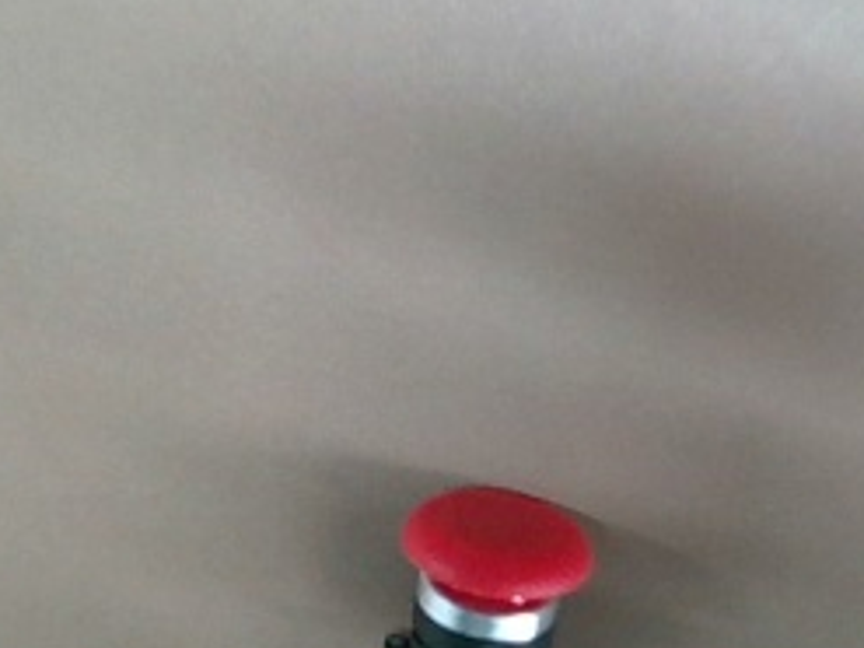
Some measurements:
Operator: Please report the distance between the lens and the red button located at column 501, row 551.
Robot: It's roughly 268 millimetres from the lens.
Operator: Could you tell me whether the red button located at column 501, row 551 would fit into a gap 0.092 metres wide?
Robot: Yes
